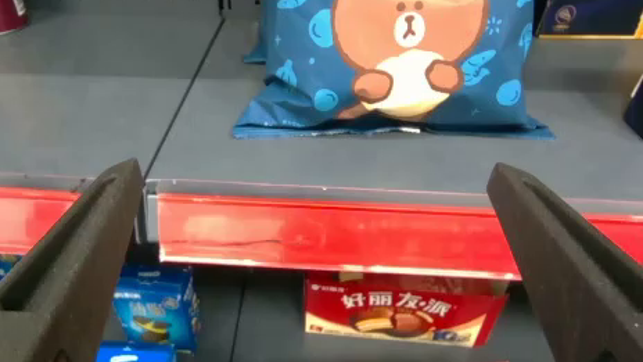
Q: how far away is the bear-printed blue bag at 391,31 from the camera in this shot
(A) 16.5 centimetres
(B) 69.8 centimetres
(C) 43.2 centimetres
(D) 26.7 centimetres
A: D
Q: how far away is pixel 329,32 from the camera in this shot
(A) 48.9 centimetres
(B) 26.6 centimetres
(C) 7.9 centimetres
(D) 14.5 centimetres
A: B
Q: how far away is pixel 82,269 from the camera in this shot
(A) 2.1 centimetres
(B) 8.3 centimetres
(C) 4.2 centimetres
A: B
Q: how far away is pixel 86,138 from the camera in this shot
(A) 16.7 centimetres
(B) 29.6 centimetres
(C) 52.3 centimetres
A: B
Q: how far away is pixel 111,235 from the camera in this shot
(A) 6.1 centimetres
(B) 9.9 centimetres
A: B
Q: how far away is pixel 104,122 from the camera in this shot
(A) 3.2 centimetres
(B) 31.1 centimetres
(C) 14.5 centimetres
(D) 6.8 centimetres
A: B
